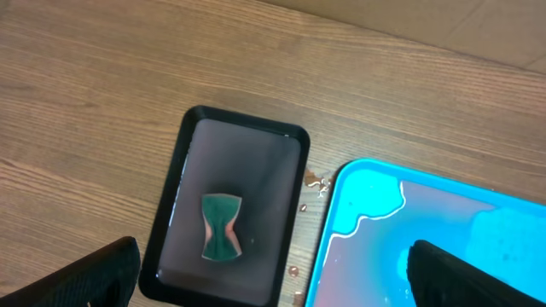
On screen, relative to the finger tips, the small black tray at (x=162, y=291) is lower.
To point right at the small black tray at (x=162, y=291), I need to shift 6 in to the left and 11 in down.
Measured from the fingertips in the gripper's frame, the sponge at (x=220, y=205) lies 3 in to the left, 6 in down and 10 in forward.
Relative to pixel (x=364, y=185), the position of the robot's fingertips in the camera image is lower.
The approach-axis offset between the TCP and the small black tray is 8 in.
